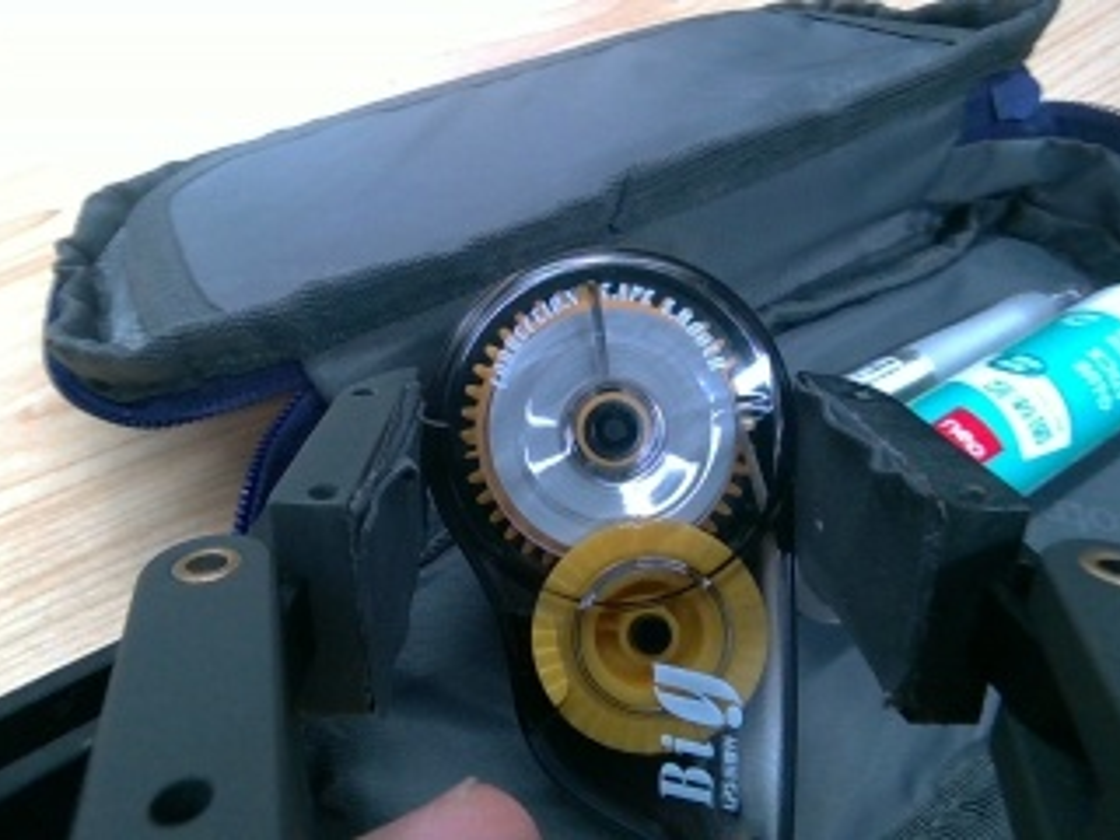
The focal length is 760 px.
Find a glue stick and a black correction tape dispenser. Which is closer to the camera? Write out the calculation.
Glue stick: pixel (1030, 411), depth ≈ 13.3 cm
Black correction tape dispenser: pixel (607, 453), depth ≈ 9.5 cm
Depths: 9.5 < 13.3
Closer to the camera: black correction tape dispenser
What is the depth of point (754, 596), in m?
0.091
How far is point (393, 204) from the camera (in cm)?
14.6
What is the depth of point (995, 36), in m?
0.157
